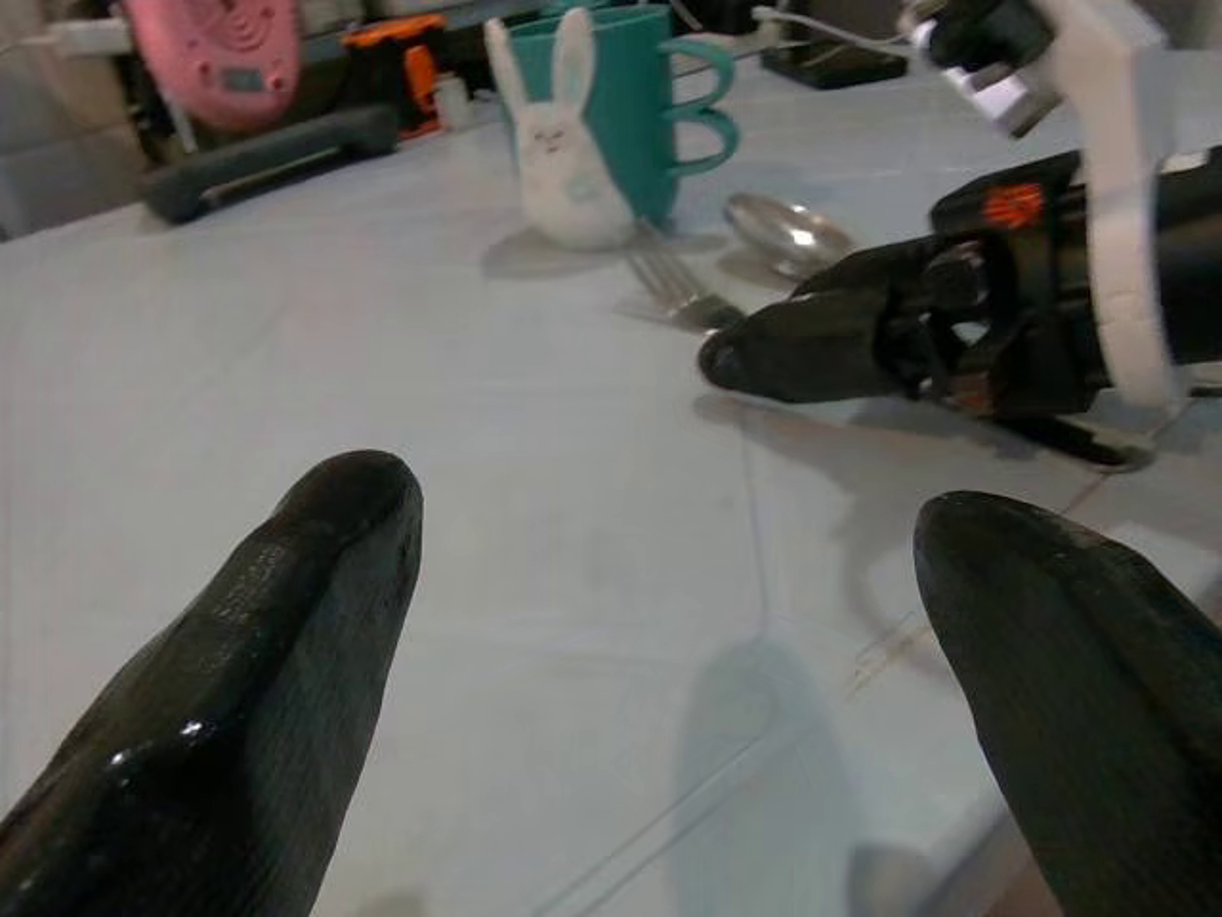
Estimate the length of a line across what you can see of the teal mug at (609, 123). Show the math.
Actual span ≈ 8.9 cm
Edges: (515, 139), (713, 107)
Span in pixels = √((713 - 515)² + (139 - 107)²) = 201 px
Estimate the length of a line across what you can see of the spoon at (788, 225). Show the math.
Actual span ≈ 2.9 cm
Edges: (769, 264), (799, 204)
Span in pixels = √((799 - 769)² + (264 - 204)²) = 67 px
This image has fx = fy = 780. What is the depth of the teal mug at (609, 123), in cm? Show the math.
Distance = focal length × actual span / span in pixels = 780 × 8.9 / 201 = 34.5 cm
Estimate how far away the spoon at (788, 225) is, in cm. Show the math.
Distance = focal length × actual span / span in pixels = 780 × 2.9 / 67 = 33.8 cm
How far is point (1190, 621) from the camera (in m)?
0.066
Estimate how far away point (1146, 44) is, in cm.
15.2
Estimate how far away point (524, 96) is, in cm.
33.1
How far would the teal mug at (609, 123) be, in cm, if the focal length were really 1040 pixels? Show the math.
Distance = focal length × actual span / span in pixels = 1040 × 8.9 / 201 = 46.0 cm
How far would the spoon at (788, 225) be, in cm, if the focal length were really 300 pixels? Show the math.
Distance = focal length × actual span / span in pixels = 300 × 2.9 / 67 = 13.0 cm
